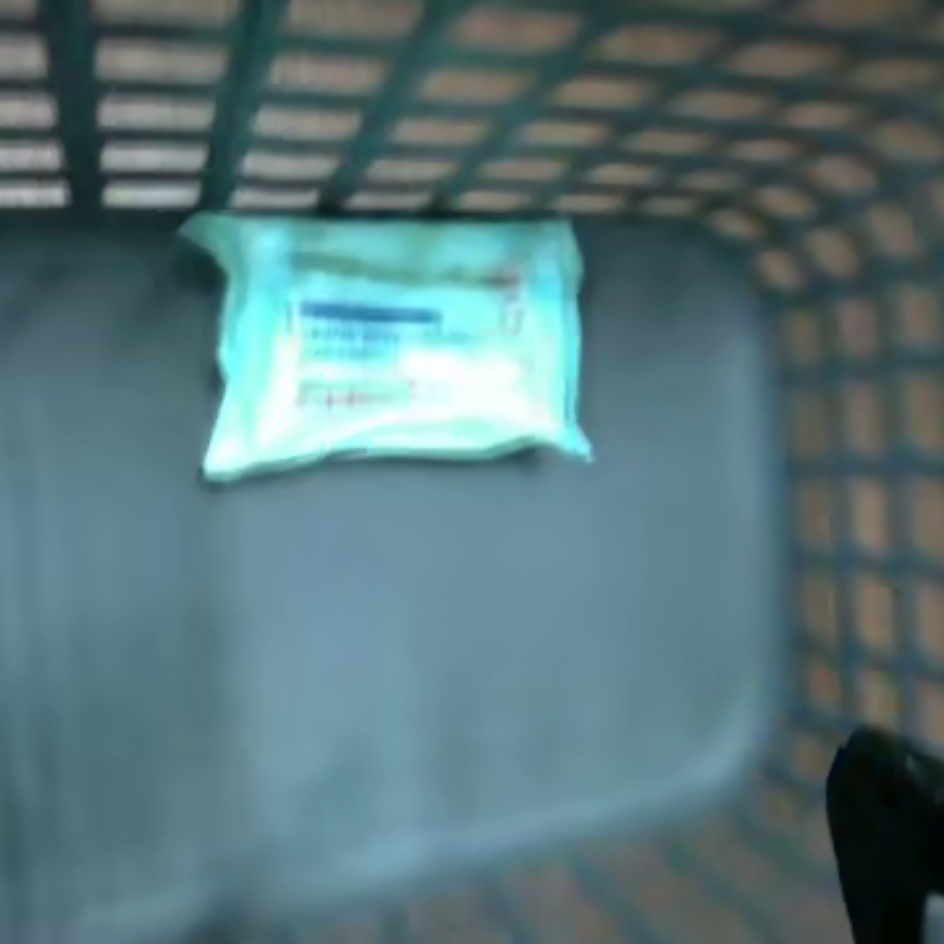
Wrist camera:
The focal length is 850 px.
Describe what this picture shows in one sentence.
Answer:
A shiny, pale teal plastic packet with printed text lies on the flat grey-blue bottom of a dark green basket with lattice sides, and part of a black object shows at the lower right edge.
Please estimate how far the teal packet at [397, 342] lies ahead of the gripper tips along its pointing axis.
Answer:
19 cm.
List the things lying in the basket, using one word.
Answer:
Packet
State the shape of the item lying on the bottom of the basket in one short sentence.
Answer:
It is roughly rectangular with pointed corners.
